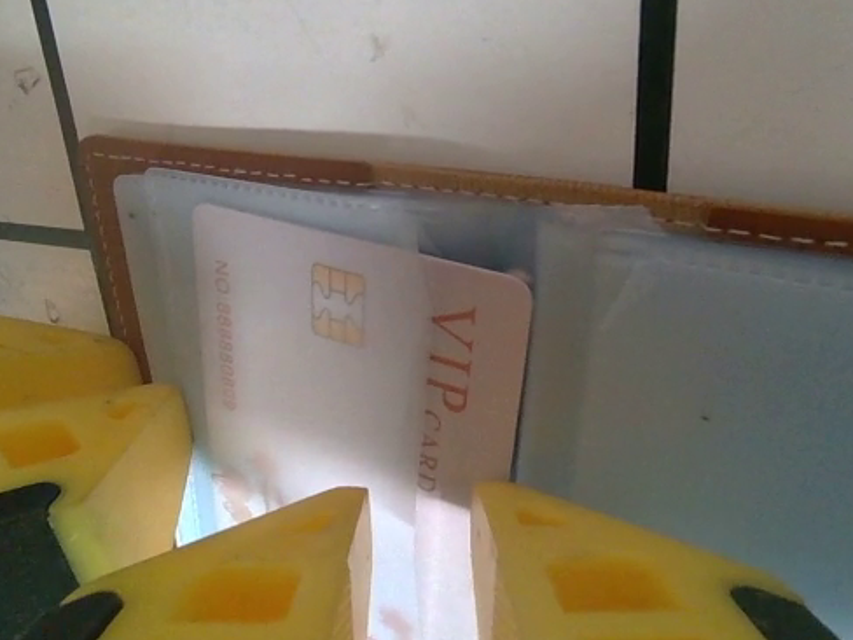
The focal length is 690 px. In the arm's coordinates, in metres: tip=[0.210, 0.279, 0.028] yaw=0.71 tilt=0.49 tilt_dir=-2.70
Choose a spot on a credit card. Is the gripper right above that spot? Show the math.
Credit card: pixel (353, 364)
Where the gripper would land: (435, 499)
Offset right in the image ≈ -0.012 m
Offset up in the image ≈ 0.018 m
Image right, in the arm's axes = (cos(yaw), sin(yaw)) = (cos(0.71), sin(0.71)) = (0.758, 0.652)
Image up, in the arm's axes = (-sin(yaw), cos(yaw)) = (-0.652, 0.758)
Move = offset right × image right + offset up × image up = -0.012 × (0.758, 0.652) + 0.018 × (-0.652, 0.758) = (-0.021, 0.006) m
Target = tip + move = (0.210, 0.279) + (-0.021, 0.006) = (0.189, 0.285) m
Length of the move = √((-0.021)² + 0.006²) = 0.022 m
Lined up (within 0.02 m)? 0.022 ≥ 0.02, so no
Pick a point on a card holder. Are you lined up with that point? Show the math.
Card holder: pixel (825, 233)
Where the gripper would land: (435, 499)
Offset right in the image ≈ 0.042 m
Offset up in the image ≈ 0.040 m
Image right, in the arm's axes = (cos(yaw), sin(yaw)) = (cos(0.71), sin(0.71)) = (0.758, 0.652)
Image up, in the arm's axes = (-sin(yaw), cos(yaw)) = (-0.652, 0.758)
Move = offset right × image right + offset up × image up = 0.042 × (0.758, 0.652) + 0.040 × (-0.652, 0.758) = (0.006, 0.058) m
Target = tip + move = (0.210, 0.279) + (0.006, 0.058) = (0.216, 0.337) m
Length of the move = √(0.006² + 0.058²) = 0.058 m
Lined up (within 0.02 m)? 0.058 ≥ 0.02, so no
